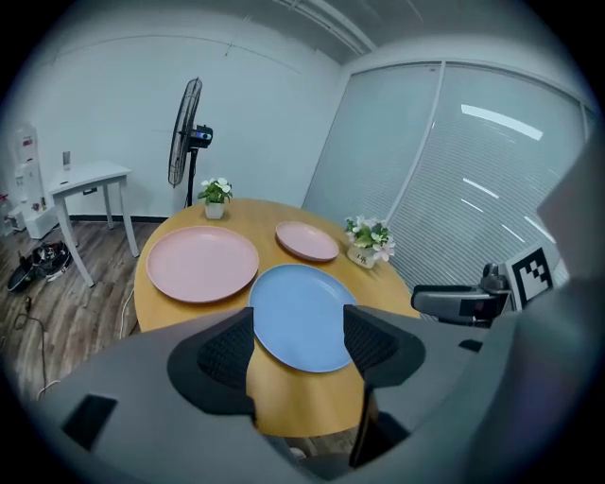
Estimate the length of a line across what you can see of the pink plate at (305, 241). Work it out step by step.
Physical size ~ 24.1 cm
Opposite edges: (276, 229), (337, 254)
Size in pixels = sqrt((337 - 276)**2 + (254 - 229)**2) = 66 px
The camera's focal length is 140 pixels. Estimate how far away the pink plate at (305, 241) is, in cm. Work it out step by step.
Distance from the camera = focal length * physical size / size in pixels = 140 * 24.1 / 66 = 51.1 cm
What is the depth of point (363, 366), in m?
0.063
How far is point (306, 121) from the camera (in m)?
1.332
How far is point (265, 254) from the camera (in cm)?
41.1
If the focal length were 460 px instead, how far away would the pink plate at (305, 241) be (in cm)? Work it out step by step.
Distance from the camera = focal length * physical size / size in pixels = 460 * 24.1 / 66 = 168.0 cm
